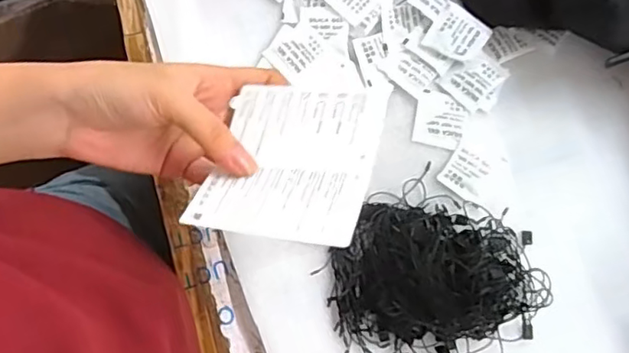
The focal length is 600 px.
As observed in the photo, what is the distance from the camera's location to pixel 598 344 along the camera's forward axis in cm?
41.7

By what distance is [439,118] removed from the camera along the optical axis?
45.3 cm

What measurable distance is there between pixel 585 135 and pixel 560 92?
39mm

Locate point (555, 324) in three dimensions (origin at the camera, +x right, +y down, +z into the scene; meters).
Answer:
(0.172, 0.106, 0.426)

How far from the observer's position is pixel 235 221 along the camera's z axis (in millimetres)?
300

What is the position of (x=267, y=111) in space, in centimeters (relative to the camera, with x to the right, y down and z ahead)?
(-2.7, -3.7, 34.3)

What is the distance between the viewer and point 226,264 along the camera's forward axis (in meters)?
0.440

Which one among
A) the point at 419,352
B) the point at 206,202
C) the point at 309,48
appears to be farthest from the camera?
the point at 309,48

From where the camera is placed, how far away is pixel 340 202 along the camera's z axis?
298 mm

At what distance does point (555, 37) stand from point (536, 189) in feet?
0.394

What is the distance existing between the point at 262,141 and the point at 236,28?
175mm

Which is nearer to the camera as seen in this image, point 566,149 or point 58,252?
point 58,252

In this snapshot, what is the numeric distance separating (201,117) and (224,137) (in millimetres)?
16

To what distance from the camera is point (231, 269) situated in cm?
44.0

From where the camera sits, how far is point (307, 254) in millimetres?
432

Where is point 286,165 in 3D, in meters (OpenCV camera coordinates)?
(-0.015, -0.006, 0.321)

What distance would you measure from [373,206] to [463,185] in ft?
0.225

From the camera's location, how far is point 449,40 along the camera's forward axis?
45.2cm

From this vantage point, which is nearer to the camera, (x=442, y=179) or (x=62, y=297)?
(x=62, y=297)

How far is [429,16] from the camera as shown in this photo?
45.9 cm

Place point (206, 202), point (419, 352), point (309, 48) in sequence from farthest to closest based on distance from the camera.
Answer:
1. point (309, 48)
2. point (419, 352)
3. point (206, 202)

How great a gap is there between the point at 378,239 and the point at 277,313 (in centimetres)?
8.9

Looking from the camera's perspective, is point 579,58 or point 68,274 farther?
point 579,58
